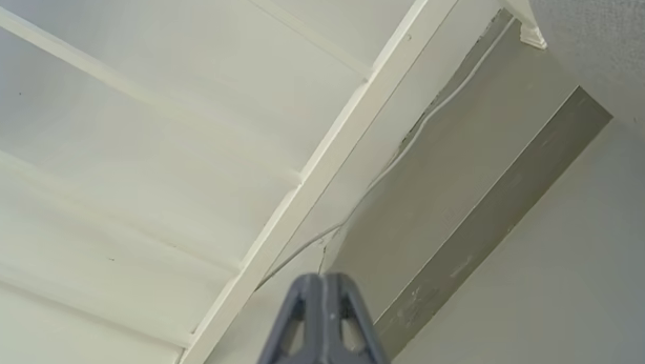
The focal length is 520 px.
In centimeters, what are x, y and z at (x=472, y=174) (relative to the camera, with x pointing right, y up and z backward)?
(21.2, 0.9, -74.2)

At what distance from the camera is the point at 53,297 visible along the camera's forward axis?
836 millimetres

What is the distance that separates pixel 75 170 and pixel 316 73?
49.5cm

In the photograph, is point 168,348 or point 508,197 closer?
point 508,197

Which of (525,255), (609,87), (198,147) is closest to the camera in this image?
(609,87)

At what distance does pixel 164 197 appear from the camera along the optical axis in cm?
102.6

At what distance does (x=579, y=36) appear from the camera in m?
0.354

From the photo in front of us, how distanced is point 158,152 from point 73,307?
0.326 metres

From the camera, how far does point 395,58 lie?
73.1 cm

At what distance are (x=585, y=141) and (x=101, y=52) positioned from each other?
77.3cm

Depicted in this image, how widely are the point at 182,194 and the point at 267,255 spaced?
0.292 m

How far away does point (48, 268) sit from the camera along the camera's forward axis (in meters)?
0.866

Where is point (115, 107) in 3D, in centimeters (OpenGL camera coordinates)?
(-37.7, 13.3, -94.4)

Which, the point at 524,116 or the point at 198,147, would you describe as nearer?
the point at 524,116

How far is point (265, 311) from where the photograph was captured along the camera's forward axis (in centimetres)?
104.6

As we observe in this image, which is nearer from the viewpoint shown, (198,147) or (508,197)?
(508,197)

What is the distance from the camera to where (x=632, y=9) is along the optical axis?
288mm

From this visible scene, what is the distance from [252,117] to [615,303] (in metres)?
0.680

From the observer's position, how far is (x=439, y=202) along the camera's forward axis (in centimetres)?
77.7

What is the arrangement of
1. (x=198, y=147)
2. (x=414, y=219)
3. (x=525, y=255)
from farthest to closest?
(x=198, y=147)
(x=414, y=219)
(x=525, y=255)

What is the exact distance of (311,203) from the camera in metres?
0.808

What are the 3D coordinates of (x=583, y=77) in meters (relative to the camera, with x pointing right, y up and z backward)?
(0.193, 0.076, -0.398)

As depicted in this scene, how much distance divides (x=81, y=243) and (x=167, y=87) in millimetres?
321
